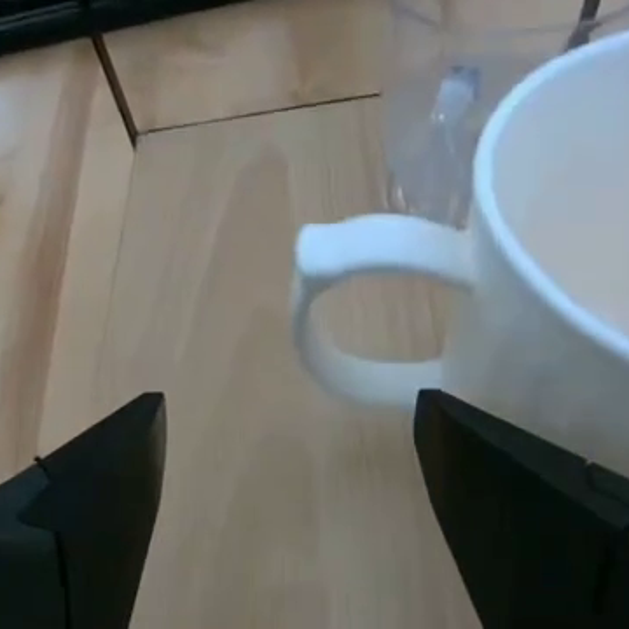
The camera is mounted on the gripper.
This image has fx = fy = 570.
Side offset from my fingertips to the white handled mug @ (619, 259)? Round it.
right by 7 centimetres

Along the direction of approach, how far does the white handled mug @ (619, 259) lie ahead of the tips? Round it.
2 centimetres

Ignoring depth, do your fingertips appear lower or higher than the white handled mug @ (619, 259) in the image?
lower

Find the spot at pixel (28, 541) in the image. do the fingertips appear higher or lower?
higher

